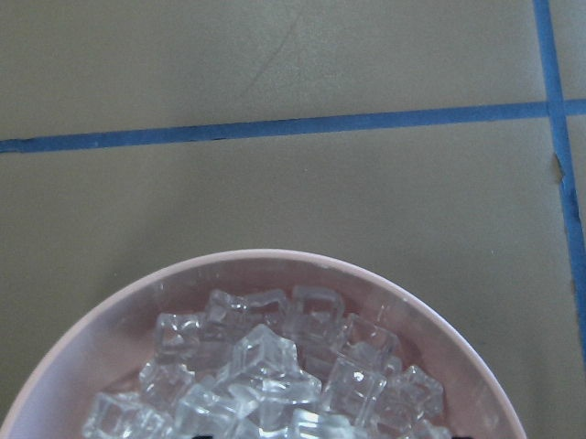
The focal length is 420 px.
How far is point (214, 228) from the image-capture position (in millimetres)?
260

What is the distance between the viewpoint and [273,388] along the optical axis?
7.42 inches

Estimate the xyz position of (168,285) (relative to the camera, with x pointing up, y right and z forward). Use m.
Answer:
(-0.027, -0.051, 0.171)

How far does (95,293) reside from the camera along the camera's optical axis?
257 mm

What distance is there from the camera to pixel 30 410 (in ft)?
0.529

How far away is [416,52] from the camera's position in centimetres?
27.2

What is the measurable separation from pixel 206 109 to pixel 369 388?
0.189 meters

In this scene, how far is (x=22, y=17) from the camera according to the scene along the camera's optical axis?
280mm

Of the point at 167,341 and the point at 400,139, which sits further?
the point at 400,139

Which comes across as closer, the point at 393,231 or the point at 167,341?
the point at 167,341

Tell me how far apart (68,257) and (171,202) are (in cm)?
7.1

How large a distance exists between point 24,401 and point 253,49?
8.87 inches

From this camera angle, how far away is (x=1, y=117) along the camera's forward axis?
0.271 meters

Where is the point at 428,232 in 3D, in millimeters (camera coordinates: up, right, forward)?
(-9, 82, 258)

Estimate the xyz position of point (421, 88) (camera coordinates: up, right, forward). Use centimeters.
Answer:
(8.3, 8.1, 26.9)

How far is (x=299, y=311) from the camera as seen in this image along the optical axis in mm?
199

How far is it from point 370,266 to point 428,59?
0.138 meters

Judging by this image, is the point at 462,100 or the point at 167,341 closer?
the point at 167,341

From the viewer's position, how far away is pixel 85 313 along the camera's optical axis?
0.838 feet

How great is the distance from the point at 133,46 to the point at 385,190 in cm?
18.8

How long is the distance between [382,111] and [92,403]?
0.227 meters
